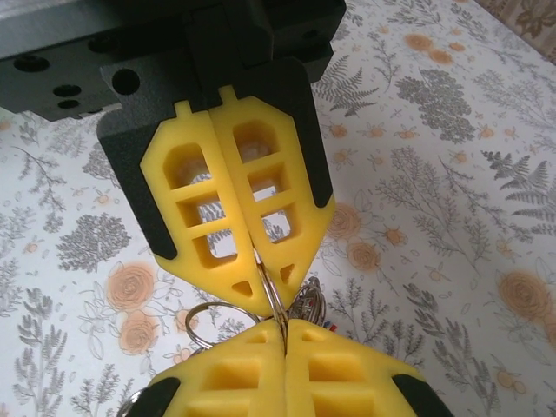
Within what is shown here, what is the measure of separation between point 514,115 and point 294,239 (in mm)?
440

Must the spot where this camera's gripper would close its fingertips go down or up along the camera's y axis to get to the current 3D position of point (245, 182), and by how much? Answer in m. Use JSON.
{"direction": "up", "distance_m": 0.042}

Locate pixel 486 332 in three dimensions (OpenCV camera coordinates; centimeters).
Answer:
(16.9, 10.2, 27.5)

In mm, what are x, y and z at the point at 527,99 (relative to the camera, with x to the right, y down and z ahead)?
(315, -138, 426)

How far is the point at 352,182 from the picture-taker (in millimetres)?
349

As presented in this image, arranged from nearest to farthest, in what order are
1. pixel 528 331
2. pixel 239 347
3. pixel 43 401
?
1. pixel 239 347
2. pixel 43 401
3. pixel 528 331

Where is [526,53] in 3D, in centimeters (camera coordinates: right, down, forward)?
(35.0, -22.1, 47.8)

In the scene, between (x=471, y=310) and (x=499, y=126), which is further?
(x=499, y=126)

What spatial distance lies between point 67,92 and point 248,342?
0.265ft

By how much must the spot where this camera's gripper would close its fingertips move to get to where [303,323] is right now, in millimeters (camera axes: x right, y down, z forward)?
(5, -6, -6)

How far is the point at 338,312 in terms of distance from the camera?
0.918ft

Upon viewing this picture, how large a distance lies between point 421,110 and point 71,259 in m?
0.407

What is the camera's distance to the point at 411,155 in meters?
0.370

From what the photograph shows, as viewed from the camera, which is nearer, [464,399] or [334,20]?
[334,20]

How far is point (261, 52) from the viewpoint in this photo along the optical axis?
0.267ft

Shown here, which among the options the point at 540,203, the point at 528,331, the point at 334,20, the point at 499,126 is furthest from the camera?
the point at 499,126

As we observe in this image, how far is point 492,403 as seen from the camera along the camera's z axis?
0.814ft

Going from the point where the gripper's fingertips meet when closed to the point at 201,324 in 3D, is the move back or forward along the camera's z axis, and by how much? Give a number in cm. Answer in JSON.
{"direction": "forward", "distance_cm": 17.7}

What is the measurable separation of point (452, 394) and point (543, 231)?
18.9 centimetres

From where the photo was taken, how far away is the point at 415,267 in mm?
303

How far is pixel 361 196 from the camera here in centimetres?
34.1

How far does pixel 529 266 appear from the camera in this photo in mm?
307

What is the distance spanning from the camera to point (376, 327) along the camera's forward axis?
27.5 centimetres

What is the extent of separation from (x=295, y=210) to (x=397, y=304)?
0.739 ft

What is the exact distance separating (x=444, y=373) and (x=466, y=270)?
0.094 m

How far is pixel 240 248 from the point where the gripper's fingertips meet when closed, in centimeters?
2.7

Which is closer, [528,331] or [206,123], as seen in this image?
[206,123]
